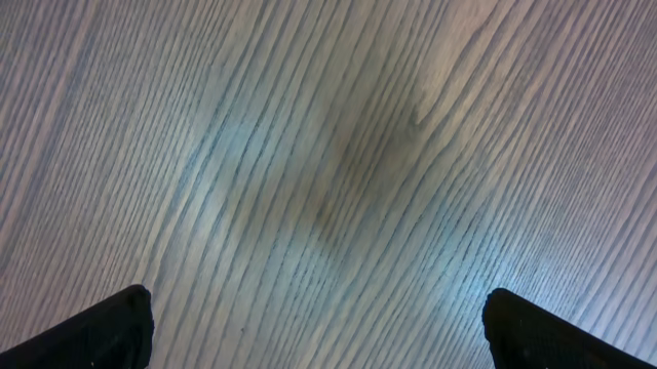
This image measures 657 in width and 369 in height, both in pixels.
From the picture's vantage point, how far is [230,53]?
0.203 meters

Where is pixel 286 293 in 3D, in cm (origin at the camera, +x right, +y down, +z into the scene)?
(-2.6, 7.4, 22.2)

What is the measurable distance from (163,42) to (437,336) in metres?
0.262

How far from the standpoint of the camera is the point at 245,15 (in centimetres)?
20.0

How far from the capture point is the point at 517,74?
209 millimetres

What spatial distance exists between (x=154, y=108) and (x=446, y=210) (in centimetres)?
19.6

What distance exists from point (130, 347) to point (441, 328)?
20.2 cm

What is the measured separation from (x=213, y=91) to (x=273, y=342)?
0.170 metres

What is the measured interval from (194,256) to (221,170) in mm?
60

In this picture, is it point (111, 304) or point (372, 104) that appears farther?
point (372, 104)

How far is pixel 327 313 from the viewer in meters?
0.224

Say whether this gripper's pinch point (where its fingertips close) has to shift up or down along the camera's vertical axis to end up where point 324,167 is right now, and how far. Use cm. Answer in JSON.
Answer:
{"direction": "up", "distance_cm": 4.5}

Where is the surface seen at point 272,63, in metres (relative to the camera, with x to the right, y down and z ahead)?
(-0.033, -0.074, 0.204)

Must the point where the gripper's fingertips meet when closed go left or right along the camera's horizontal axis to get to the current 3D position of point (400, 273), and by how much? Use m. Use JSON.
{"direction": "right", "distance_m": 0.050}

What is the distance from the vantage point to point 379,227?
8.59 inches

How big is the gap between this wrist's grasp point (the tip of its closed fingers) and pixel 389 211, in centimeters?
13.0

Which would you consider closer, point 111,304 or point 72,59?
point 111,304

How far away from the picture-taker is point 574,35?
0.680 feet

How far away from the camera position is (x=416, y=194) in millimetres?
216

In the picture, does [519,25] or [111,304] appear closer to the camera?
[111,304]

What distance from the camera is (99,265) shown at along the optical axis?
0.709 feet

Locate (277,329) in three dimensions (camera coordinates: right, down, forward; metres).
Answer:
(-0.032, 0.099, 0.225)

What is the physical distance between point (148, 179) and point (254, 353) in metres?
0.135

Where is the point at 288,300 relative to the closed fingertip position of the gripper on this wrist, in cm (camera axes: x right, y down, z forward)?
(-2.4, 4.4, 12.8)

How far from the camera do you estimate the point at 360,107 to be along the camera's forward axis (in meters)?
0.209
